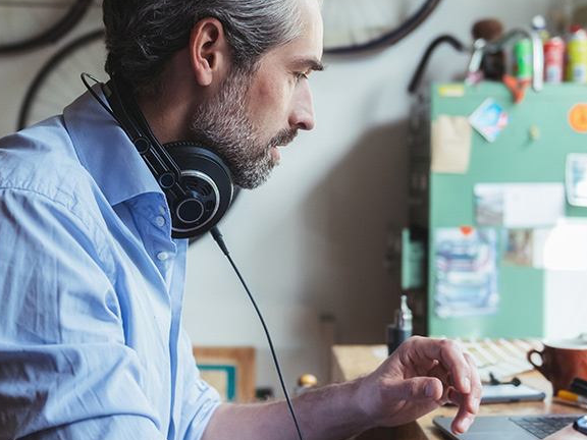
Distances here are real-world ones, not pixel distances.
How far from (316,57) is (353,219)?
146 cm

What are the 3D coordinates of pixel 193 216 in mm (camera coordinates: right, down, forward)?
(-132, -5, 1021)

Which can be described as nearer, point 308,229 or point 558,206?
point 558,206

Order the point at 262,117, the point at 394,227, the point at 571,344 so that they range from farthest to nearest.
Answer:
the point at 394,227 → the point at 571,344 → the point at 262,117

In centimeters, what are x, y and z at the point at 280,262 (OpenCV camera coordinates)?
(-4, 14, 253)

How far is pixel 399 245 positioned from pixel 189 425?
4.13 ft

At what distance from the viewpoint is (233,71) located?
104 centimetres

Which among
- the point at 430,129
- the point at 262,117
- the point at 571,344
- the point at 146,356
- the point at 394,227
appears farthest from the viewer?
the point at 394,227

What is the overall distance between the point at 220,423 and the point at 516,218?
3.82ft

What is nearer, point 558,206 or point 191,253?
point 558,206

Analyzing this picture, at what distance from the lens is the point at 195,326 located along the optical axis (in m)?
2.53

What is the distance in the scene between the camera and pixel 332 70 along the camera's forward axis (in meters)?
2.50

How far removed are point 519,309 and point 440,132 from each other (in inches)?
20.1

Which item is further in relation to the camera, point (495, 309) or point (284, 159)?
point (284, 159)

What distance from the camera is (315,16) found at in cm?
111

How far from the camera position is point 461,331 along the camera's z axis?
2.10 meters

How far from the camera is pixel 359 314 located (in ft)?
8.37

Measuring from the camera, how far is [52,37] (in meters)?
2.46

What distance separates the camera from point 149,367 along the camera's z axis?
900mm

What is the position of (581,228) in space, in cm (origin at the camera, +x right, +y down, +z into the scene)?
(75, 2, 211)

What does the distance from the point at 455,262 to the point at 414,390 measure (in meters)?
1.04

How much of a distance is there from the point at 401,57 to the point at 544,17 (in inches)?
17.8

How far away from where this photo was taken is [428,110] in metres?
2.11
